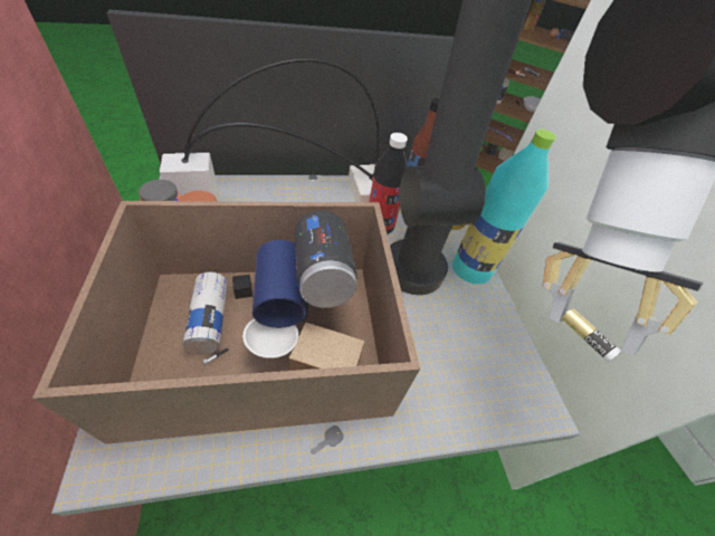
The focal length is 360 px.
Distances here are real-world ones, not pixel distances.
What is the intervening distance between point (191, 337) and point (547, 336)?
0.794 metres

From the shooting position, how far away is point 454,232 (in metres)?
0.835

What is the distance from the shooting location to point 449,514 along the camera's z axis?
39.18 inches

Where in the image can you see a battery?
(591, 335)

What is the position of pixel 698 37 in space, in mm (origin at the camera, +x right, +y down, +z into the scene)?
(199, -134, 208)

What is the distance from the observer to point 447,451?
524 millimetres

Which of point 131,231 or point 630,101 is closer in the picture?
point 630,101

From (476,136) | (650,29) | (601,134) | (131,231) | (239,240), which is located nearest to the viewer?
(650,29)

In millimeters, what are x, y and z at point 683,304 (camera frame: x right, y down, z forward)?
(240, 27, 263)

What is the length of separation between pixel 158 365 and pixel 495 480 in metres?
1.005

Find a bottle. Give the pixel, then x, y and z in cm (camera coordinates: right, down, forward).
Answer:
(505, 210), at (24.7, -9.6, 59.5)

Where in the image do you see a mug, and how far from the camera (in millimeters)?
(277, 286), 503 millimeters

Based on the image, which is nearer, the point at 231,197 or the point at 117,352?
the point at 117,352

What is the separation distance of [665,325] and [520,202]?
1.114ft

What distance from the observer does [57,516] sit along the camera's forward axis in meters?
0.608

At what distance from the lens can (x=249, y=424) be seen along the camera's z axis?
49.4 cm

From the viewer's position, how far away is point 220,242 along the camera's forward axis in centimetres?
62.0

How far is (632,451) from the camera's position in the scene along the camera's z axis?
1164 millimetres

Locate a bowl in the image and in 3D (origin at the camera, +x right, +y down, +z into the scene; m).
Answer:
(269, 340), at (-0.135, 0.111, 0.548)

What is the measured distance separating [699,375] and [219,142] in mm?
1031

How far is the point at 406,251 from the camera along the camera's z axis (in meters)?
0.671
